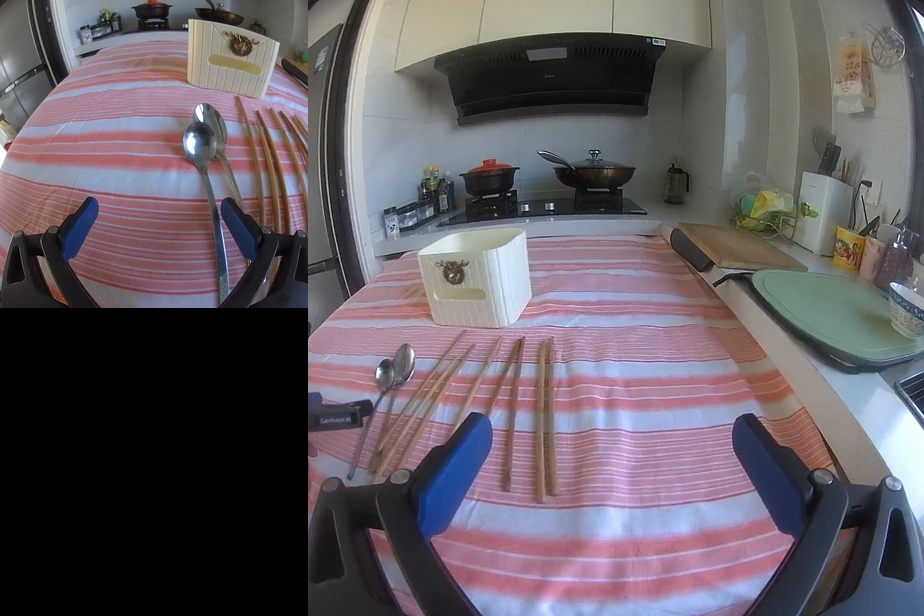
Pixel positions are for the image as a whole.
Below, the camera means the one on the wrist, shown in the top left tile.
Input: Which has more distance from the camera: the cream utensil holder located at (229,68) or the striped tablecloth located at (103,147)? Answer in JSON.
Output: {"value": "cream utensil holder"}
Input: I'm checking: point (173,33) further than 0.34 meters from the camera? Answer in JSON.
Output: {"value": true}
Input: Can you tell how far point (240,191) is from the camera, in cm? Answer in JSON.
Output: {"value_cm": 11.6}
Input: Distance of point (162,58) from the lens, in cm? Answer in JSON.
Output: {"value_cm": 34.2}
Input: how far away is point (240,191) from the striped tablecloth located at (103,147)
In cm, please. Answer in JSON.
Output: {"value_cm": 15.2}
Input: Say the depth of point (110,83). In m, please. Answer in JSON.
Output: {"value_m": 0.263}
